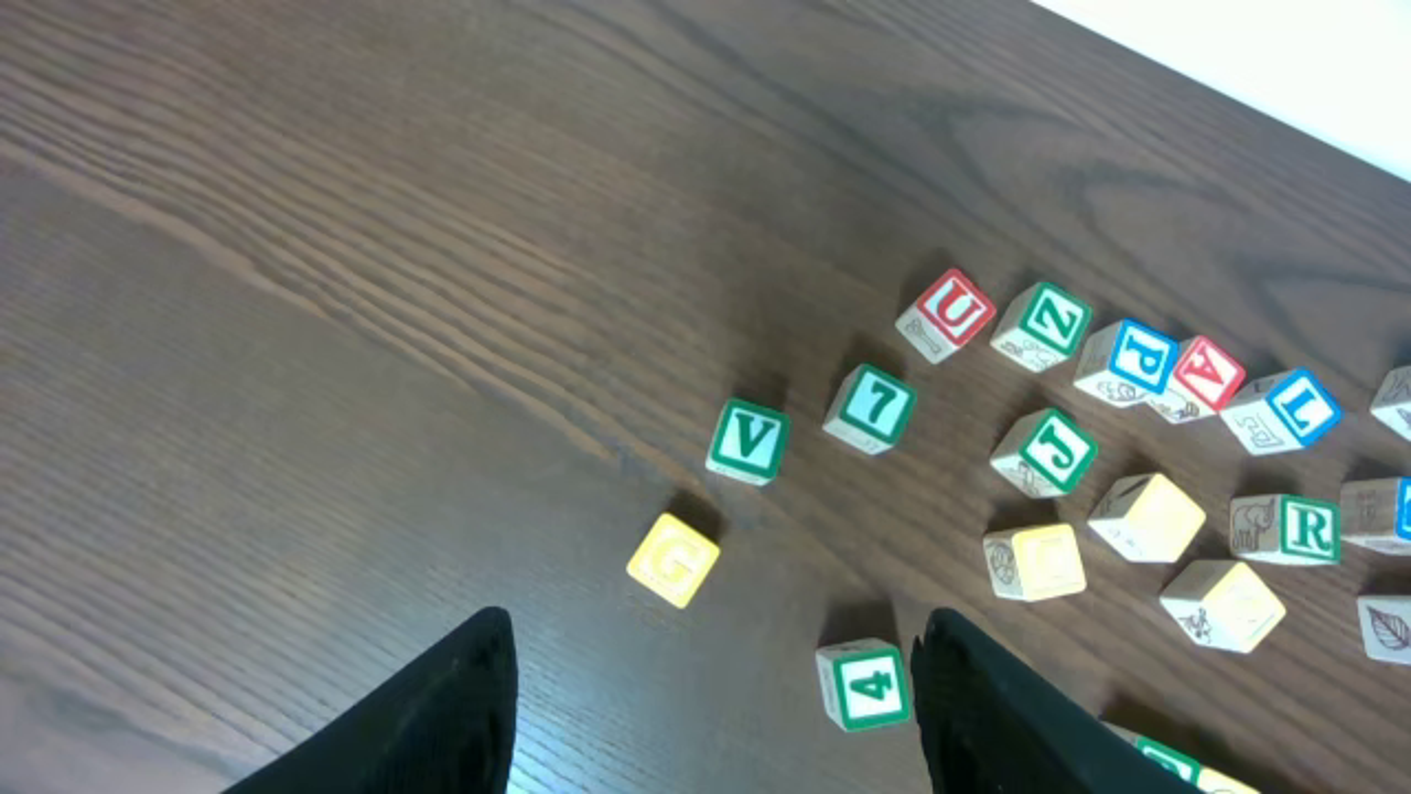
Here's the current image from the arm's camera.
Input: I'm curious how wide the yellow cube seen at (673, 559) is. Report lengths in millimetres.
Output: 30 millimeters
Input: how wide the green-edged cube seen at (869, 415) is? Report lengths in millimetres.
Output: 34 millimeters
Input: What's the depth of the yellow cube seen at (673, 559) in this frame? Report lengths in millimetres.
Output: 305 millimeters
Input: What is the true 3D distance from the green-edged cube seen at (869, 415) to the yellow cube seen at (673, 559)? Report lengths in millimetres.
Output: 108 millimeters
